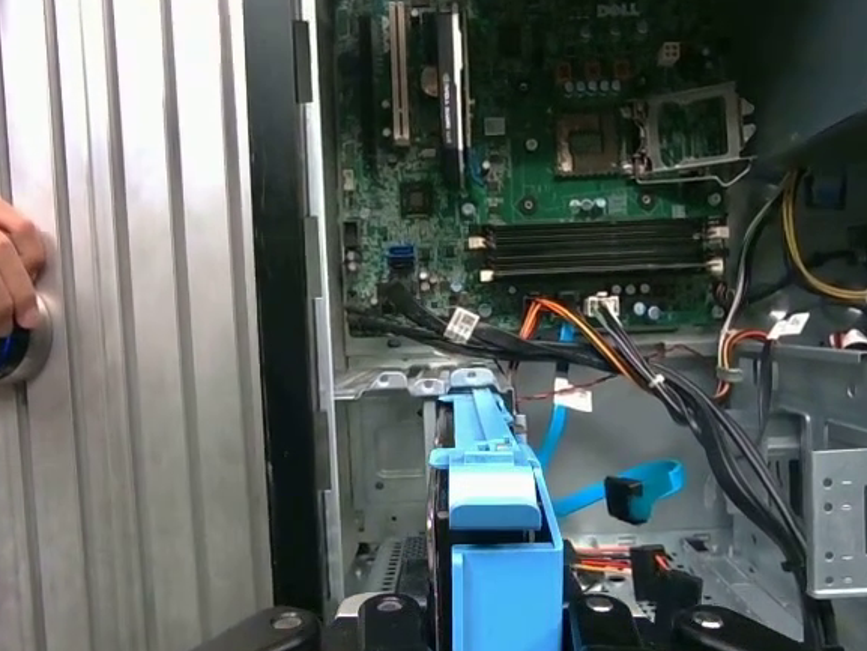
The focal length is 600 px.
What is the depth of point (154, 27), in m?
0.402
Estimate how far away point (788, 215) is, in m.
0.356
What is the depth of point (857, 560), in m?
0.239
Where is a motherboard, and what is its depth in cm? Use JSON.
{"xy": [544, 125], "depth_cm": 37.9}
